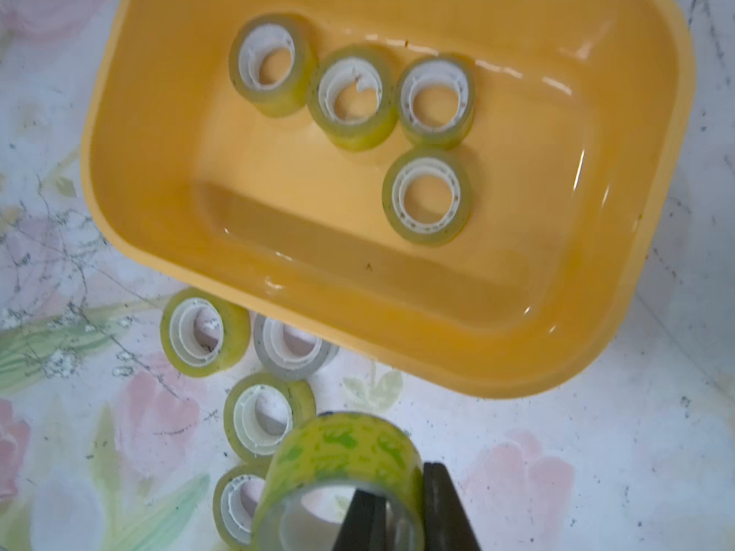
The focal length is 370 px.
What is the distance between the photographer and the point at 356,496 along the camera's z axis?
82 mm

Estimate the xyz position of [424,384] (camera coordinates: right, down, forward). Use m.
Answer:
(0.033, 0.057, 0.207)

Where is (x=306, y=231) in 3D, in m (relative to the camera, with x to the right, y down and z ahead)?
(-0.036, -0.025, 0.229)

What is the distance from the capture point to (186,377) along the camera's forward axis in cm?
24.6

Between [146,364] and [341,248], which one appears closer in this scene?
[341,248]

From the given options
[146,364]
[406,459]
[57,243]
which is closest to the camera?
[406,459]

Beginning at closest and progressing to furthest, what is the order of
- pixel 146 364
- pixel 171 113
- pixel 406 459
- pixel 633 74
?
pixel 406 459
pixel 633 74
pixel 171 113
pixel 146 364

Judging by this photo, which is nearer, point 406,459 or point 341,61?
point 406,459

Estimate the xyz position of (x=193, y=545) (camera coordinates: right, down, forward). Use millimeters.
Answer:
(-106, 155, 239)

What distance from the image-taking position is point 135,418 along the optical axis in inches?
10.00

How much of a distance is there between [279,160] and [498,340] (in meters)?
0.17

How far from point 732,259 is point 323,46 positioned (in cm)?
25.1

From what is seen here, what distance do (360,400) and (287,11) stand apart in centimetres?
22.5

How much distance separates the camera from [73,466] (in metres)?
0.26

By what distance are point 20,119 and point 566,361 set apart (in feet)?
1.26

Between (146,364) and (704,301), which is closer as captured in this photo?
(704,301)

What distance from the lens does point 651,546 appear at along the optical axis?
175 millimetres

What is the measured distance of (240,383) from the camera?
21.7cm

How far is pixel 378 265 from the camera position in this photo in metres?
0.22

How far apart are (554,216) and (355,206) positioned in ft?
0.37

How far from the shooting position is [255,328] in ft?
0.70

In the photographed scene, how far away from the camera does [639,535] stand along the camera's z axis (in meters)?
0.18

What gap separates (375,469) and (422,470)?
0.051 ft
